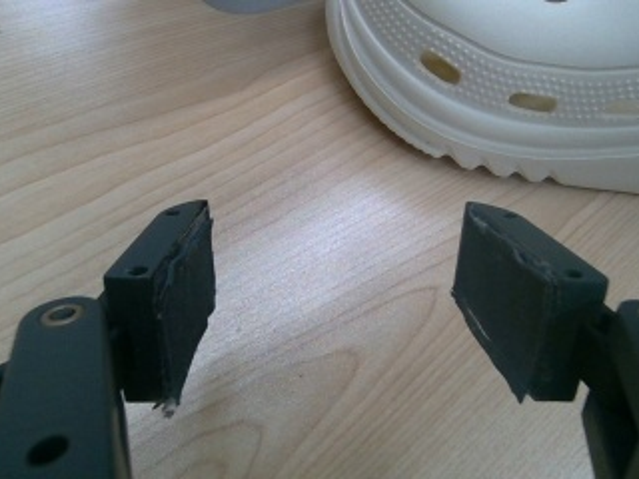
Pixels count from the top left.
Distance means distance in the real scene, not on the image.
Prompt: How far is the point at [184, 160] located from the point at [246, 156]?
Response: 2.4 cm

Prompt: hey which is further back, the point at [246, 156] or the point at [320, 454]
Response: The point at [246, 156]

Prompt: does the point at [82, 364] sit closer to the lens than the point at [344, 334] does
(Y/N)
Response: Y

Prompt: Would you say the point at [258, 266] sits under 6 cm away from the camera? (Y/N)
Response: N

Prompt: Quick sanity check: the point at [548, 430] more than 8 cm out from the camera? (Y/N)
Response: Y

